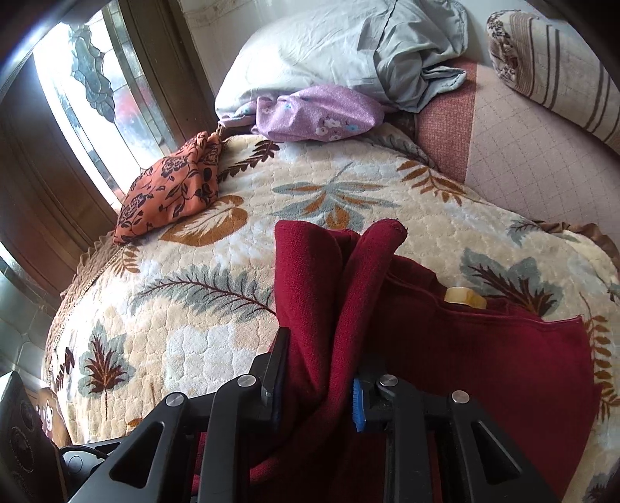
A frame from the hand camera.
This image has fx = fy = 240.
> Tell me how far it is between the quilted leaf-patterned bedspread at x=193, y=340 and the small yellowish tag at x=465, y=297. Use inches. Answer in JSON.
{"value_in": 10.9}
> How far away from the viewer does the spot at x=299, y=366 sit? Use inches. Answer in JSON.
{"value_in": 3.6}
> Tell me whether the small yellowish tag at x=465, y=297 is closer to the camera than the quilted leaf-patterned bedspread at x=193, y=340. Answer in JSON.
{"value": true}
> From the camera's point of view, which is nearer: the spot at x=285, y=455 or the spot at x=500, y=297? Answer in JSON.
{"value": "spot at x=285, y=455"}
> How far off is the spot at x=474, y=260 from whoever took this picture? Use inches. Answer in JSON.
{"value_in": 8.8}
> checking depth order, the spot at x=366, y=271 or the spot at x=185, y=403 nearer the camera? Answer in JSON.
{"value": "spot at x=185, y=403"}
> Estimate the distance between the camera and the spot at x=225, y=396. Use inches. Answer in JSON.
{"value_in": 2.7}
